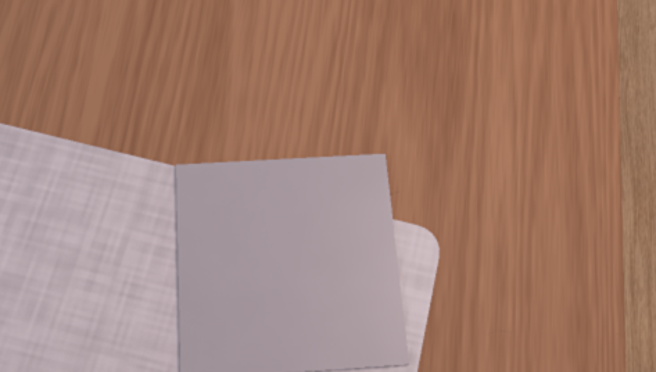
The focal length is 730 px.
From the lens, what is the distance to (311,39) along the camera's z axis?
390 millimetres

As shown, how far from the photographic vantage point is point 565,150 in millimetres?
379

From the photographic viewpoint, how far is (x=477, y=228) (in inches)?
14.20

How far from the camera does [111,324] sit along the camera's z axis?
1.087 ft

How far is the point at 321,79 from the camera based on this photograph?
0.382 m

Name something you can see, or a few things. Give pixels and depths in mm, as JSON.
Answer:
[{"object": "tile", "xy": [287, 267], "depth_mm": 344}]

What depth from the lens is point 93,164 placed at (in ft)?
1.172

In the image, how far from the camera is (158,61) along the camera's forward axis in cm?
37.9
